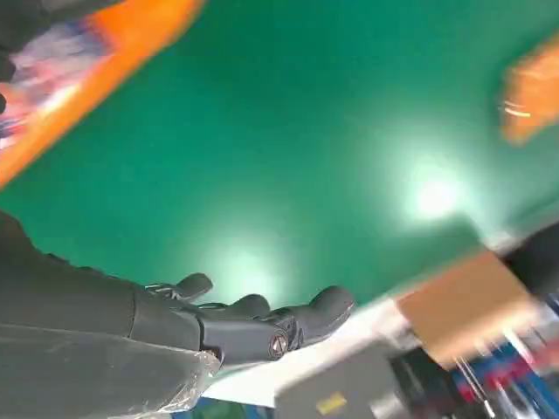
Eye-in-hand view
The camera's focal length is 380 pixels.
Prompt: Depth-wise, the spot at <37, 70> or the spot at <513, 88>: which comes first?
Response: The spot at <37, 70>

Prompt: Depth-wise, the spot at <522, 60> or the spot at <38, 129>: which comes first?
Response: The spot at <38, 129>

